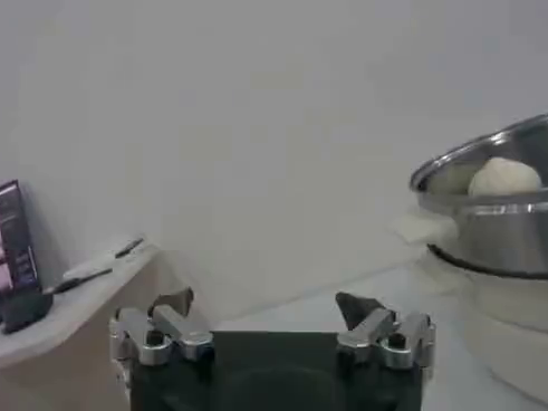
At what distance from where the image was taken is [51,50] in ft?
2.372

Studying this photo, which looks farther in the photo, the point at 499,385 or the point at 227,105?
the point at 227,105

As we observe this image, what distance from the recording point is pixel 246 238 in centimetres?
76.1

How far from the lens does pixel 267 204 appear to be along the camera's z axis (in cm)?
74.1

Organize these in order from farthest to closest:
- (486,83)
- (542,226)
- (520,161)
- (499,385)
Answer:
1. (486,83)
2. (520,161)
3. (499,385)
4. (542,226)

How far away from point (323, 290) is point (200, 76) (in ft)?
1.610

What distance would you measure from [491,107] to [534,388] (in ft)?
1.526

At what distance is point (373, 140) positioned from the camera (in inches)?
27.22

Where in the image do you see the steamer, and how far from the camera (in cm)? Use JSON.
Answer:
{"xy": [518, 225], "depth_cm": 29.5}

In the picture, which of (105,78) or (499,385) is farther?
(105,78)

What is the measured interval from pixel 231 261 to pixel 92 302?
30.1 centimetres

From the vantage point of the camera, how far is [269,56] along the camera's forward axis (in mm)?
679

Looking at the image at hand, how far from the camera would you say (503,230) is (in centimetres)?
30.6

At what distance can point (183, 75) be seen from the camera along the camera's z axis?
705mm

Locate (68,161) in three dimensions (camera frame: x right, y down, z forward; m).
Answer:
(-0.448, -0.096, 0.768)

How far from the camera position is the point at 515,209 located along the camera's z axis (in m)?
0.293

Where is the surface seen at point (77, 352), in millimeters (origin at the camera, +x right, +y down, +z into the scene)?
(-477, 356, 854)

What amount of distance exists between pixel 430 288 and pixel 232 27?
557 millimetres
